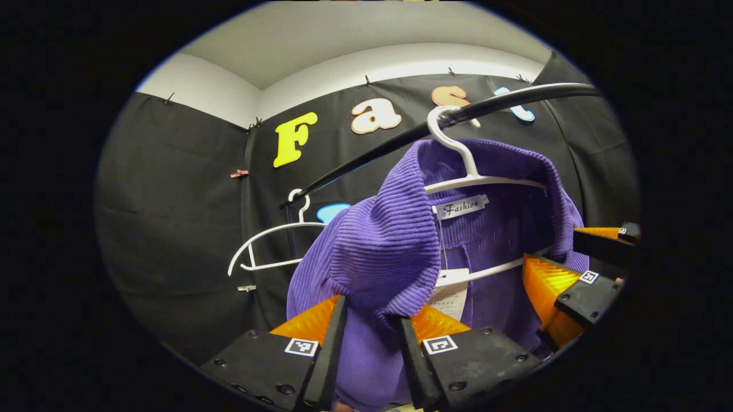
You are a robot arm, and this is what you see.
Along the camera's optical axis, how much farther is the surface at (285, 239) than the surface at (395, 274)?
It's 28.8 in farther away.

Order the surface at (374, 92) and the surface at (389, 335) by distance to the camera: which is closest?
The surface at (389, 335) is in front.

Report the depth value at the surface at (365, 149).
30.3 in from the camera.

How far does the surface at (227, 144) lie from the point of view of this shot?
Close to 32.9 in.

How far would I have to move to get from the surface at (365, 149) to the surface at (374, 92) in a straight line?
Looks like 16.0 in.

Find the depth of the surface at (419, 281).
The depth is 4.1 in.

